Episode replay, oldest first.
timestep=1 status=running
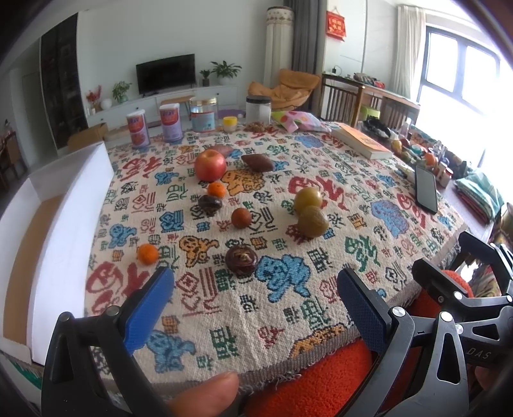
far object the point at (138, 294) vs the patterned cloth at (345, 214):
the patterned cloth at (345, 214)
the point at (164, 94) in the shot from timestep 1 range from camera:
218 cm
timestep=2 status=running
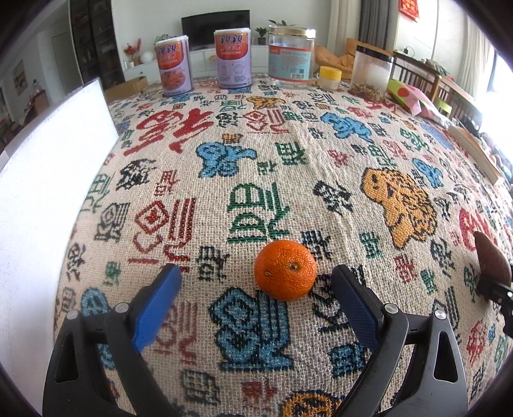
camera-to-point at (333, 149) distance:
19 cm
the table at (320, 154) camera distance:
18 cm
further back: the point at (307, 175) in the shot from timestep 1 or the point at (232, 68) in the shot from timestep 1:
the point at (232, 68) in the shot from timestep 1
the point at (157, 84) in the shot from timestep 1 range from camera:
213 cm
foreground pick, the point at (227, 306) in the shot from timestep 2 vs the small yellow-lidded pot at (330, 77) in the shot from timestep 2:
the point at (227, 306) in the shot from timestep 2
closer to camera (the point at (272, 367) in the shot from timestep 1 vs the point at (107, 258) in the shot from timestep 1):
the point at (272, 367) in the shot from timestep 1
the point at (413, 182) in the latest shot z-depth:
16 cm
